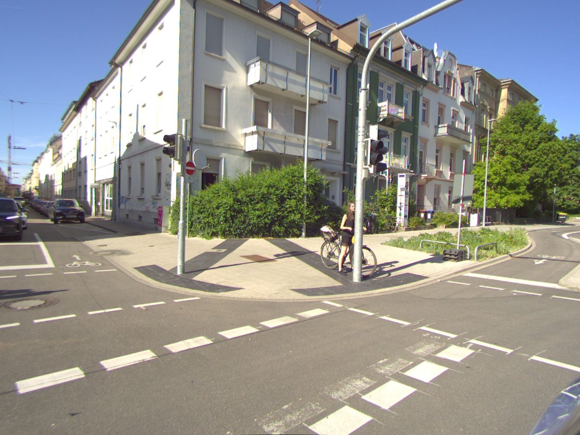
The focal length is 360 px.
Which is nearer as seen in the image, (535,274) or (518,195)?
(535,274)

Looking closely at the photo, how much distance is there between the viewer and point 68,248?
12.1 m

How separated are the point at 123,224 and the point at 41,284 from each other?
677 inches

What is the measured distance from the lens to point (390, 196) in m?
22.8

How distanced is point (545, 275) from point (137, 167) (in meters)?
21.4

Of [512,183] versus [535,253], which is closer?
[535,253]

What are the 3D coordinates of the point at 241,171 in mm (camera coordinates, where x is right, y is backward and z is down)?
(-2627, -19569, -2422)

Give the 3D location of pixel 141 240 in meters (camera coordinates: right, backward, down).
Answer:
(-6.00, -14.46, 0.91)

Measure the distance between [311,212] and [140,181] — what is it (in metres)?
12.4

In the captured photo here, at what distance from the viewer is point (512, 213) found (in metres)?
35.8

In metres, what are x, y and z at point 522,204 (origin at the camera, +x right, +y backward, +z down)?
(26.40, -41.37, -1.38)

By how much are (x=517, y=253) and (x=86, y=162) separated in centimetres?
4182

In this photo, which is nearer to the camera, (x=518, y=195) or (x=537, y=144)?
(x=518, y=195)

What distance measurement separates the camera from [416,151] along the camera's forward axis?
31.7 metres

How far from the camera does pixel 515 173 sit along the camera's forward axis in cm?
3421

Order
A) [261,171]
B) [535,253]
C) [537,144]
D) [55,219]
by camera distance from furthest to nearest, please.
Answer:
[537,144], [55,219], [261,171], [535,253]

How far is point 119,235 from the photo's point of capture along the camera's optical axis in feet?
54.7

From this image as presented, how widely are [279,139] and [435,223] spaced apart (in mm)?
13139

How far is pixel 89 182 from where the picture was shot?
37.1m

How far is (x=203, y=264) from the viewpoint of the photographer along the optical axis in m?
9.54

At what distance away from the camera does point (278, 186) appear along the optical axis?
15.7 m

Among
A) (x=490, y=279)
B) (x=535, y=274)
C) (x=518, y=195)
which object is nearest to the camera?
(x=490, y=279)

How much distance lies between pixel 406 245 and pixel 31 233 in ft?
55.8
